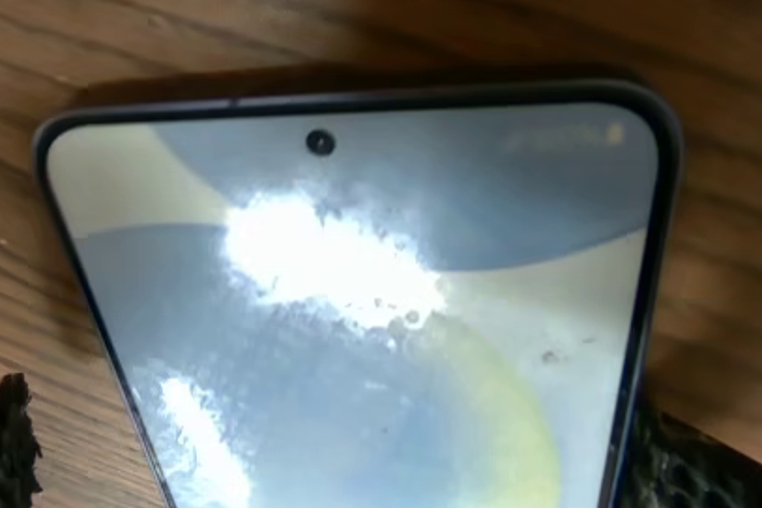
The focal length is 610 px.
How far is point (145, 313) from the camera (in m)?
0.09
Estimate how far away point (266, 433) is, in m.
0.10
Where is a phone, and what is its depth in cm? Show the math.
Pixel: (367, 259)
Edges: (104, 341), (650, 312)
Apparent span = sqrt((650 - 104)^2 + (341 - 312)^2) = 547 px
Actual span ≈ 7.8 cm
Depth = focal length * actual span / apparent span = 610 * 7.8 / 547 = 8.7 cm
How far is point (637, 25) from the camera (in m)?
0.07
